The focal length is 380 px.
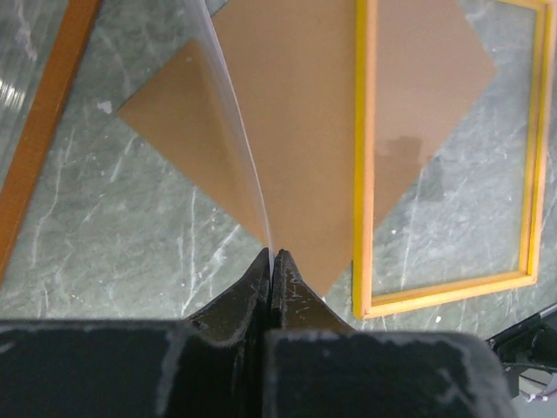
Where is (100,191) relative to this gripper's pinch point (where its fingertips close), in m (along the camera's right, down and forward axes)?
(-0.168, -0.035, 0.213)

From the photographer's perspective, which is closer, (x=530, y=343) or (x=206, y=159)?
(x=206, y=159)

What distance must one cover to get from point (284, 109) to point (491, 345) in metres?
0.50

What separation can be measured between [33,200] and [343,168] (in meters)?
0.32

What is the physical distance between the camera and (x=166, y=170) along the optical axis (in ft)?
1.25

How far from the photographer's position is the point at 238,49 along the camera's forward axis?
392mm

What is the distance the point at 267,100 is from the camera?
0.41m

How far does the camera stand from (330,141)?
440 mm

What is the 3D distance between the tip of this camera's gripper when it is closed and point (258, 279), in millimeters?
42

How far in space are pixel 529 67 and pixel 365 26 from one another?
12.08 inches

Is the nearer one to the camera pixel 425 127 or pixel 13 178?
pixel 13 178

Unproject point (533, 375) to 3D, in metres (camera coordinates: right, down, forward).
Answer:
(0.440, 0.288, 0.624)

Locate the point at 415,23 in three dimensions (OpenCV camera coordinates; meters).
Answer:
(0.173, -0.233, 0.465)

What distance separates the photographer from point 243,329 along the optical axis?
0.240 ft

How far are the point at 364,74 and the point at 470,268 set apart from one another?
13.03 inches

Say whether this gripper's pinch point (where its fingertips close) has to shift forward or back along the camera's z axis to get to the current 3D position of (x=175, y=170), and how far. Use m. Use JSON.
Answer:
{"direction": "forward", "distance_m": 0.236}

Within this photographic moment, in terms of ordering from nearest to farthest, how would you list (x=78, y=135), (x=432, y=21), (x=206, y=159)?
1. (x=78, y=135)
2. (x=206, y=159)
3. (x=432, y=21)

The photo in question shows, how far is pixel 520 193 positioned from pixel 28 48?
2.137ft

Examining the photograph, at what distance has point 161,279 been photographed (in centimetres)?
39.1

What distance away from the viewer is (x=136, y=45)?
36.0 cm

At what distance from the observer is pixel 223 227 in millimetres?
409

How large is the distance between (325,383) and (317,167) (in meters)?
0.41

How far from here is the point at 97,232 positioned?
0.37 metres

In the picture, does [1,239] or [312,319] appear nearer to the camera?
[312,319]

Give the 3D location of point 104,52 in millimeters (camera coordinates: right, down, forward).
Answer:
(-161, -144, 351)

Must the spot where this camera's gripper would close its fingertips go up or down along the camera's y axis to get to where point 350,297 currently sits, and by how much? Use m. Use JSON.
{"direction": "down", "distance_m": 0.095}

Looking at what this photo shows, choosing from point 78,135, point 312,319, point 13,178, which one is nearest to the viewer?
point 312,319
